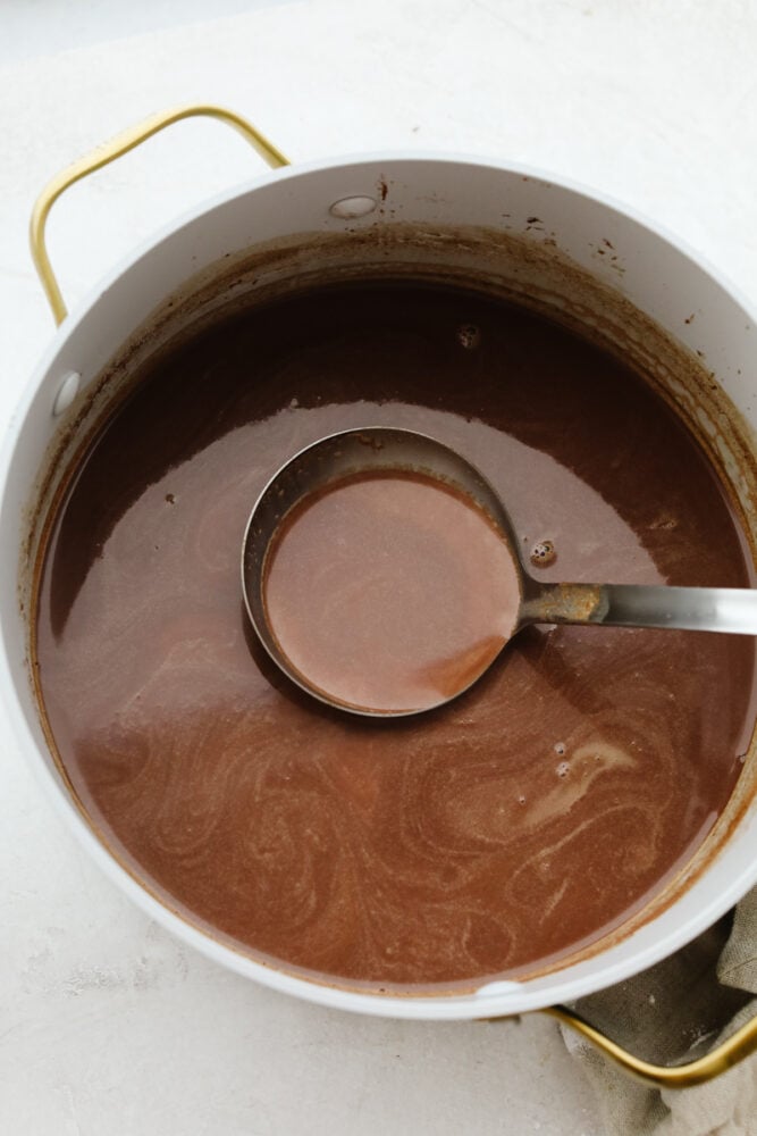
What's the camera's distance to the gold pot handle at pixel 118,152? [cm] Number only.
54.5
